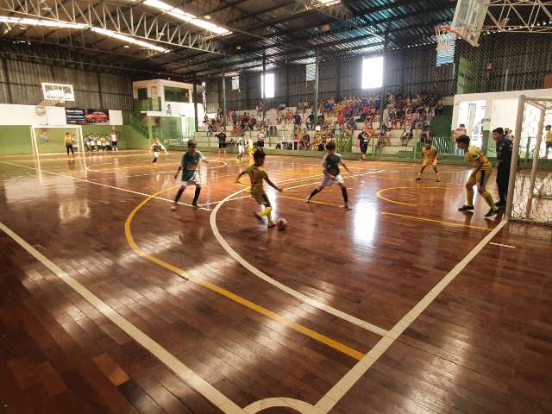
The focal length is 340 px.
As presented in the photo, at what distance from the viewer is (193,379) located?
2.80 m

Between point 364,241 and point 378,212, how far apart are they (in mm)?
2308

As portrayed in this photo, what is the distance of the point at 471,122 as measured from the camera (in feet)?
73.9

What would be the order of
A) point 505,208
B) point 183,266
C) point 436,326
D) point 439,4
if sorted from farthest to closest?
point 439,4, point 505,208, point 183,266, point 436,326

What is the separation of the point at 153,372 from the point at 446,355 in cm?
256

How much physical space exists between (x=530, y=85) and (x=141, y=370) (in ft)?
89.8

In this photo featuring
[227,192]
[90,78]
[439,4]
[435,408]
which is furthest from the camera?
[90,78]

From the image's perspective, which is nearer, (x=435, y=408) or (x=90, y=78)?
(x=435, y=408)

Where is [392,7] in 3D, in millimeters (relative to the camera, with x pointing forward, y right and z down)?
(19312, 6516, -11216)

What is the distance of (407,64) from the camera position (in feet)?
89.2

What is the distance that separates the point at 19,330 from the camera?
346cm

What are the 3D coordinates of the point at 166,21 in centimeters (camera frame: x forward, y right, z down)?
(2206, -700, -1193)

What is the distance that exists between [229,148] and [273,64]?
9894 millimetres

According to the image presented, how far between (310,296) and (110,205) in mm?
7013

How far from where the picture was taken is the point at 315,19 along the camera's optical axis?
22.8m

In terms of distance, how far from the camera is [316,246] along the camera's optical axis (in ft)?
19.4

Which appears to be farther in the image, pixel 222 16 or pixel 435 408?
pixel 222 16

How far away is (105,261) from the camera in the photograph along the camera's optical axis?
527 centimetres

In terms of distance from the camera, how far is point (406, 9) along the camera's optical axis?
20.4 meters

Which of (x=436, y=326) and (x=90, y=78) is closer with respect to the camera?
(x=436, y=326)

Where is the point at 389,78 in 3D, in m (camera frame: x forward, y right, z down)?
(28.33, 9.35, -10.62)

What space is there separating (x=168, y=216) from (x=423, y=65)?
25.4 meters

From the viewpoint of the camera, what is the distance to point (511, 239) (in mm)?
6246
